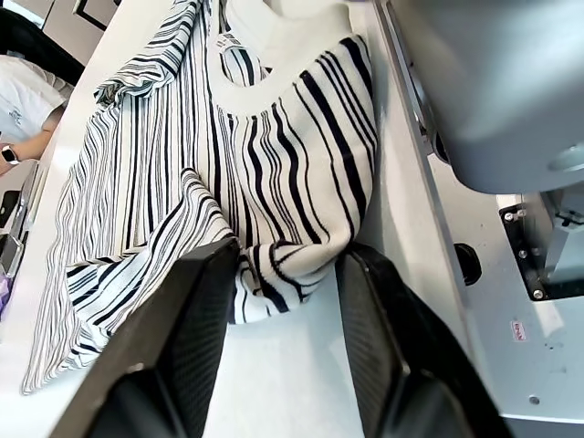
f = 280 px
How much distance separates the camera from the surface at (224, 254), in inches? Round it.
Roughly 3 in from the viewpoint.

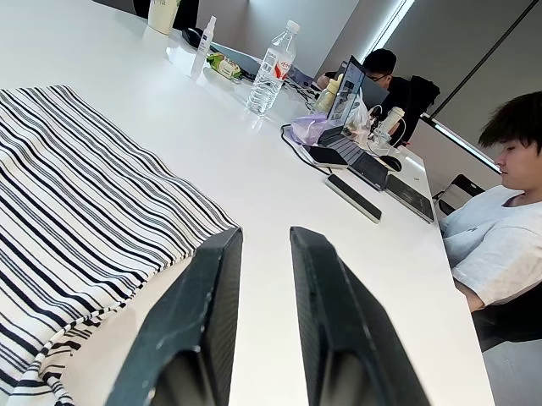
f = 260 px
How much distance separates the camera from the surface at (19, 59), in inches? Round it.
Roughly 14 in from the viewpoint.

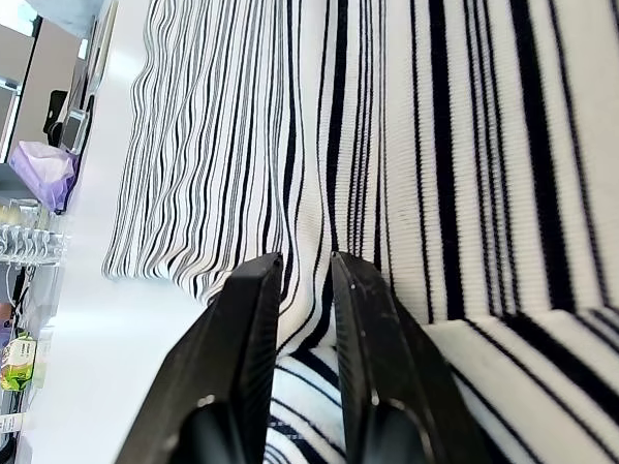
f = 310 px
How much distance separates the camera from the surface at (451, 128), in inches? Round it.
Roughly 3 in from the viewpoint.

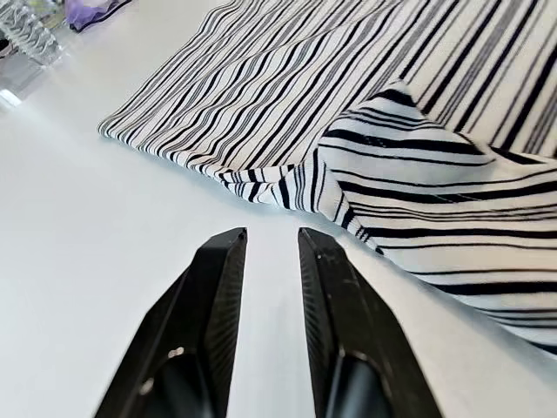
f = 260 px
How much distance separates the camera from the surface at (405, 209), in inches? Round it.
Roughly 5 in from the viewpoint.

